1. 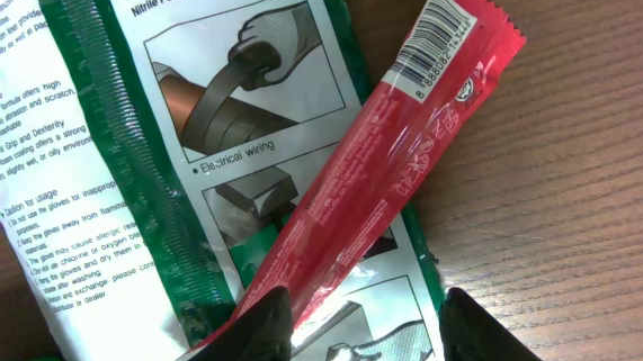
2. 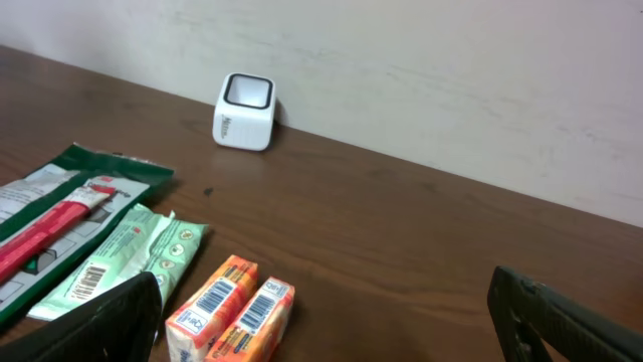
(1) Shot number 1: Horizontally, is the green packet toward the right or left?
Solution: left
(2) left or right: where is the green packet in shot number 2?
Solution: left
